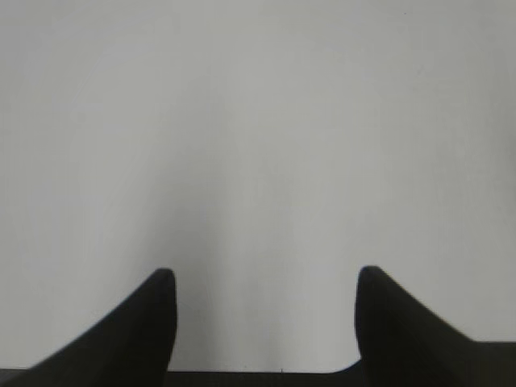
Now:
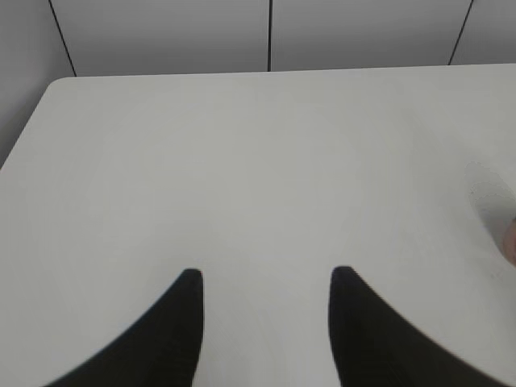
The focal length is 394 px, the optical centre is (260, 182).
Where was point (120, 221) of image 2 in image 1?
[123, 137]
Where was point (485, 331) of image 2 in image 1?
out of view
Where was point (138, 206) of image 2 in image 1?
[143, 119]
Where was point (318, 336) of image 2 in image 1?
[345, 297]
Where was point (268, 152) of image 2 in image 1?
[305, 52]
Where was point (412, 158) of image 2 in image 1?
[492, 70]
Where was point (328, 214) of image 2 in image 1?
[373, 143]
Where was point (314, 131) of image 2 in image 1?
[367, 23]
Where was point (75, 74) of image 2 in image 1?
out of view
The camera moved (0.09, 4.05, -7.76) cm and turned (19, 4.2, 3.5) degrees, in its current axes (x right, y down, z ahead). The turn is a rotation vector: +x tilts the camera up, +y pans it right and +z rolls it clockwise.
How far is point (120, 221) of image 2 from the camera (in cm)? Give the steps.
Same point in image 1: (123, 137)
Lens distortion: small
With the camera's turn undone = (123, 137) rotated by (-19, -4.2, -3.5) degrees = (88, 280)
Shift in y = 280 - 221 = 59 px
Pixels from centre = 280 - 182 = 98 px
Depth = (focal length * move down - pixels from centre * move ahead) / shift = (394 * 4.05 - 98 * (-7.76)) / 59 = (1595.7 - (-760.48)) / 59 = 2356.18 / 59 = 39.9 cm
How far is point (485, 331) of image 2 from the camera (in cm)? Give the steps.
Same point in image 1: out of view, so can't triangulate
Depth ≈ 32.1 cm
